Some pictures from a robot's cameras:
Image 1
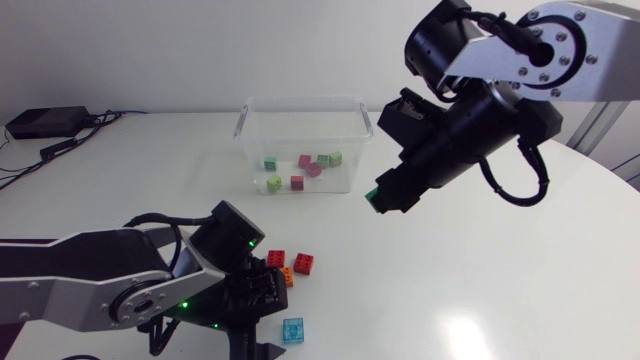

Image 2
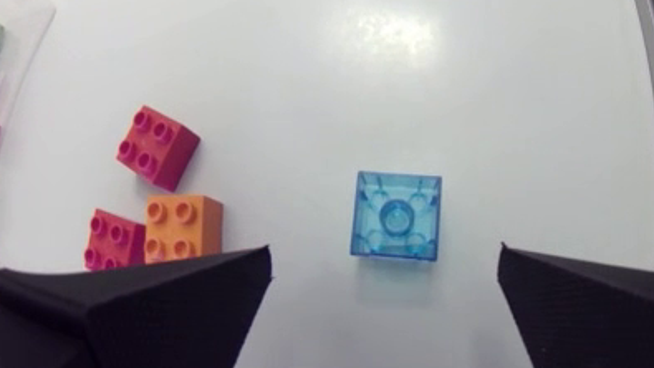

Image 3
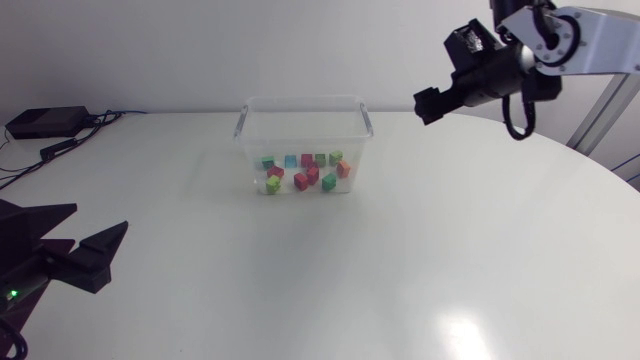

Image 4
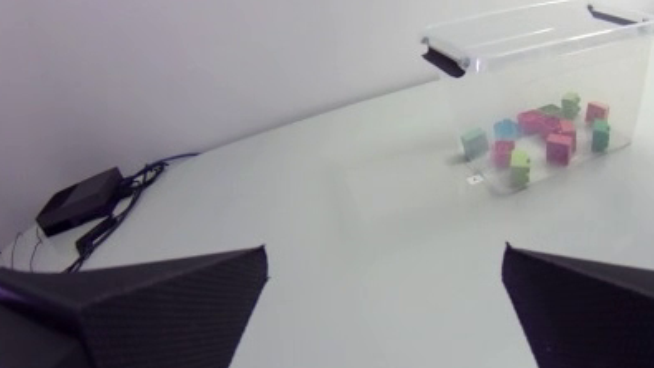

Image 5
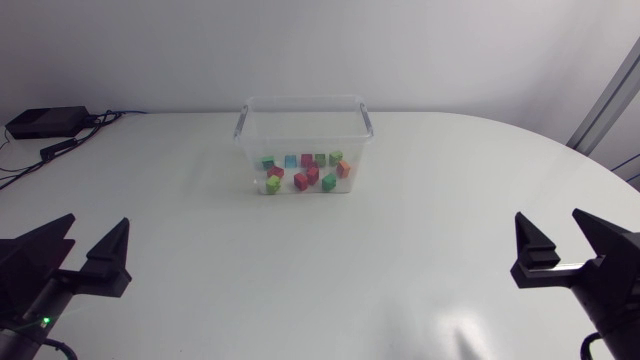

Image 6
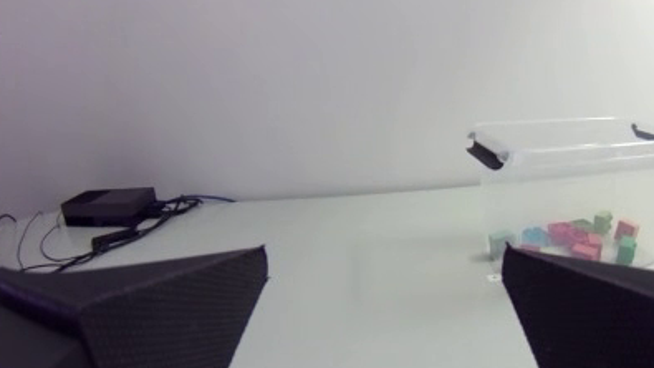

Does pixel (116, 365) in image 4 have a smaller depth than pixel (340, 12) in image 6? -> yep
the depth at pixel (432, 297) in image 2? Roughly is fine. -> 15 centimetres
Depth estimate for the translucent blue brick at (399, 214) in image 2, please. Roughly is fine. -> 14 centimetres
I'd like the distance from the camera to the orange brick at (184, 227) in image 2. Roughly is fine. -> 15 centimetres
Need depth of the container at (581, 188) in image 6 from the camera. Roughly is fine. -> 32 centimetres
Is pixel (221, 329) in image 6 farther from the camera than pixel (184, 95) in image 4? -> nope
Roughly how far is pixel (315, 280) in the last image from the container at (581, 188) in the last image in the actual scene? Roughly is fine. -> 34 centimetres
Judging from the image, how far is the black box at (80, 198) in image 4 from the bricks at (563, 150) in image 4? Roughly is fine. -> 88 centimetres
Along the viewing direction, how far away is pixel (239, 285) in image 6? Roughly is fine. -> 9 centimetres
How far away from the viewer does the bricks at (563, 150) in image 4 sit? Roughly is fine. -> 38 centimetres
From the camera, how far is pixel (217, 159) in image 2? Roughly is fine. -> 18 centimetres
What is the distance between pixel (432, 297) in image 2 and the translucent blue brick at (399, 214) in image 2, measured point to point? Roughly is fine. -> 4 centimetres
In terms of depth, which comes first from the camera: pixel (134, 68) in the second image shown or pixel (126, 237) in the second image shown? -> pixel (126, 237) in the second image shown
